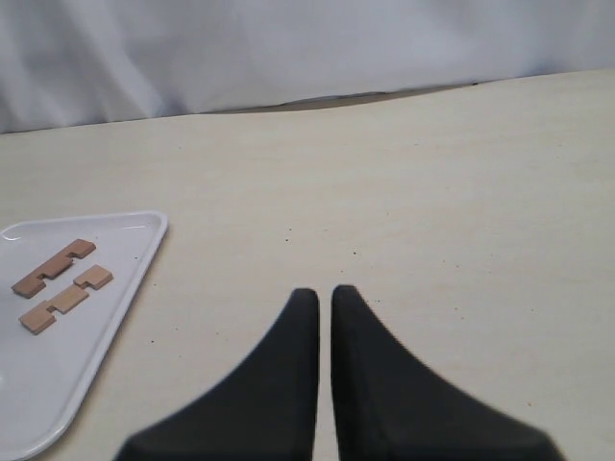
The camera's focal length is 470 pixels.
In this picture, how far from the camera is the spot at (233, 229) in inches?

17.7 in

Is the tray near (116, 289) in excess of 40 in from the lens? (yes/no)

no

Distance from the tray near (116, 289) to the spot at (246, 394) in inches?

14.3 in

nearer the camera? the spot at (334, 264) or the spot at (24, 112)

the spot at (334, 264)

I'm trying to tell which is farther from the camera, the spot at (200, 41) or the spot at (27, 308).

the spot at (200, 41)

